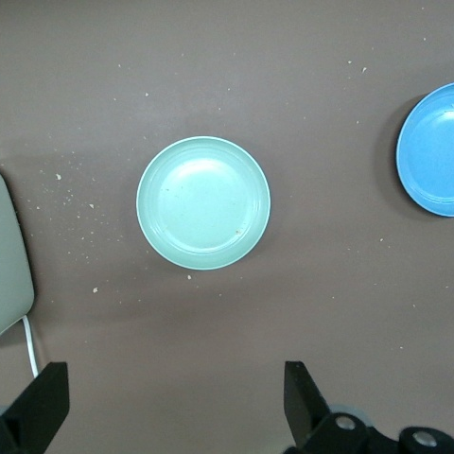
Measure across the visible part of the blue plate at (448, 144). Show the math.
Actual span ≈ 19.1 cm
Edges: (448, 85), (448, 216)
Span in the image = 216 − 85 = 131 px
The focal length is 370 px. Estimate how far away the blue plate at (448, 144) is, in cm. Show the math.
Depth = focal length × actual span ÷ span in the image = 370 × 19.1 ÷ 131 = 53.9 cm
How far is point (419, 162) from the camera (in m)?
0.551
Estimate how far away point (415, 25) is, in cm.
52.9
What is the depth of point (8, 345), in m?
0.592
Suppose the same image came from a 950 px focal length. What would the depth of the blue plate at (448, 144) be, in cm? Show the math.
Depth = focal length × actual span ÷ span in the image = 950 × 19.1 ÷ 131 = 138.5 cm
